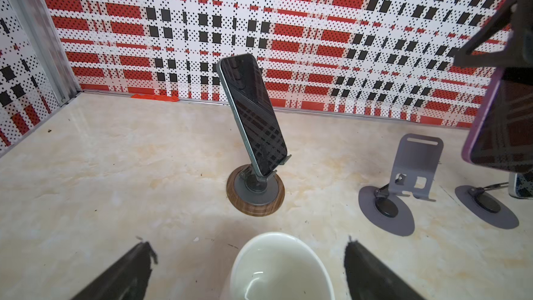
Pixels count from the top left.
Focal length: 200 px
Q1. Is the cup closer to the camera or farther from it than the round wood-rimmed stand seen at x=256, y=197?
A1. Closer

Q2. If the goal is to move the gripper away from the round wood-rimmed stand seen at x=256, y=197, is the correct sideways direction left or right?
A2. Left

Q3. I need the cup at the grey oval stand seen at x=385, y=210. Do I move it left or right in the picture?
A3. Right

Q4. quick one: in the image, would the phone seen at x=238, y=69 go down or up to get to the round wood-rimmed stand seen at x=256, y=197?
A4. Down

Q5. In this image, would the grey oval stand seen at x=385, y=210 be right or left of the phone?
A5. Right

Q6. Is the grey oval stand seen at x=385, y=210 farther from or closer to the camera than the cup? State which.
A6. Farther

